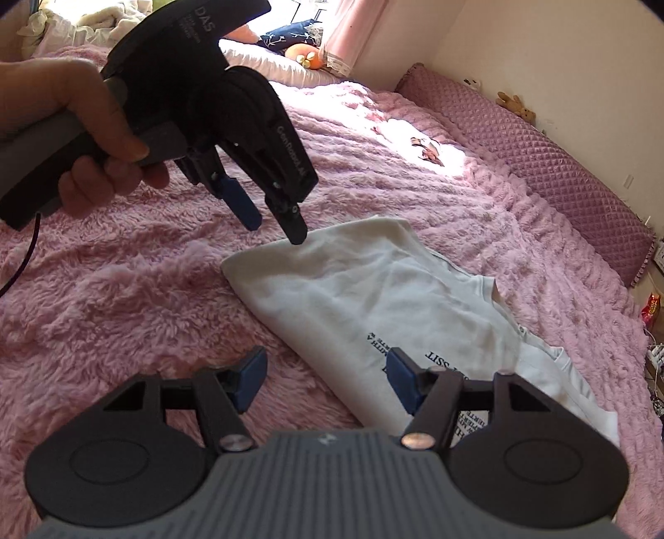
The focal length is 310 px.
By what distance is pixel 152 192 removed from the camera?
0.268 m

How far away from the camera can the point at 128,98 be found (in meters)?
0.100

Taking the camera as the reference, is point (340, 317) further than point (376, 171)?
No

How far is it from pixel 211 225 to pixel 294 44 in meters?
1.641

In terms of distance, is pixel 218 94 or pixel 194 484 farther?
pixel 218 94

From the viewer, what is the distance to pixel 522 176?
1.537 m

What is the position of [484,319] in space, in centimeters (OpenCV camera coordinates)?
(18.7, 4.9, 33.8)

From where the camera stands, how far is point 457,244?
52.6cm

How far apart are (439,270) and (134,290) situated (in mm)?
356

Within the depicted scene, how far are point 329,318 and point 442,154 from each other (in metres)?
1.442

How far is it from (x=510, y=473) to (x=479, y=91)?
8.115ft

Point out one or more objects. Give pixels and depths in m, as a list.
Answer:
- quilted purple headboard cushion [560,166]: 1.388 m
- orange toy [305,56]: 1.305 m

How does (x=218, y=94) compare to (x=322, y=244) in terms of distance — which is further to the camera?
(x=322, y=244)

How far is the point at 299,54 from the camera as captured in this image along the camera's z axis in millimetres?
1314

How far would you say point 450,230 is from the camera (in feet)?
1.823

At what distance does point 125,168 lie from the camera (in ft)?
0.395

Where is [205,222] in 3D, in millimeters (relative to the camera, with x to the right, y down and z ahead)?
(-115, -53, 271)

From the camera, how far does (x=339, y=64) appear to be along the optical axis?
136.5 centimetres
